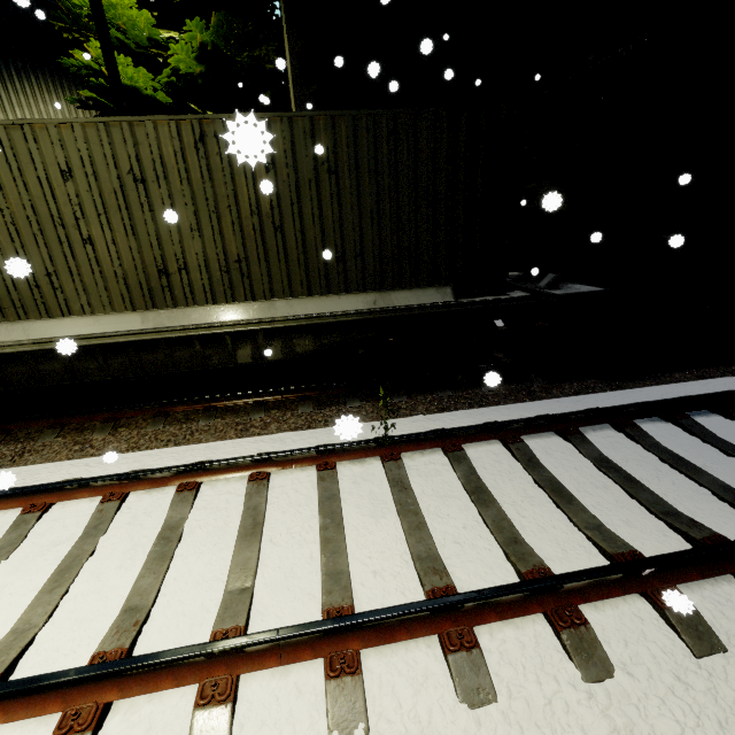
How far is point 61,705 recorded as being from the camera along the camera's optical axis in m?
2.17

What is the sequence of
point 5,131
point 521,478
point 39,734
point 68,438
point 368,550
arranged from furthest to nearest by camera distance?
point 68,438 > point 5,131 > point 521,478 > point 368,550 > point 39,734

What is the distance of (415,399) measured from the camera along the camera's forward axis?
610 cm

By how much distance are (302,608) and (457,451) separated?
93.2 inches

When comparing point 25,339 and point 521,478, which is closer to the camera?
point 521,478

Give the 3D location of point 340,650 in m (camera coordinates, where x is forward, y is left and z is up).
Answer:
(2.36, 0.17, -1.82)

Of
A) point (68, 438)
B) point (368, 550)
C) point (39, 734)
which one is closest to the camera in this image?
point (39, 734)

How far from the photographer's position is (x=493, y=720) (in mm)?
2061

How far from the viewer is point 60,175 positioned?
4.66 meters

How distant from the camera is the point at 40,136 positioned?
451cm

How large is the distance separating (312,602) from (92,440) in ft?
15.1

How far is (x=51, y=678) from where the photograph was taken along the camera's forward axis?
2.16 m

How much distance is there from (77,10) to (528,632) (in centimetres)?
1333

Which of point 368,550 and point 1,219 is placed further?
point 1,219

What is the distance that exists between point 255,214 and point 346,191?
4.31ft

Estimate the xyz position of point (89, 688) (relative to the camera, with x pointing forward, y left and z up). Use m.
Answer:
(2.21, 1.67, -1.93)

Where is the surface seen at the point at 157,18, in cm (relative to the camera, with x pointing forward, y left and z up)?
(1009, 576, 957)

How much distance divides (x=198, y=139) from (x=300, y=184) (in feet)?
4.46

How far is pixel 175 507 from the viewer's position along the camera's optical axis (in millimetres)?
3805

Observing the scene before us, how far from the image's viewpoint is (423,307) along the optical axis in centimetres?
570

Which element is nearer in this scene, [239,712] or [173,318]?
[239,712]

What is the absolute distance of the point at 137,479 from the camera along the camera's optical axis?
407 cm

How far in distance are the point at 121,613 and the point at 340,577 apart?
1.66 metres
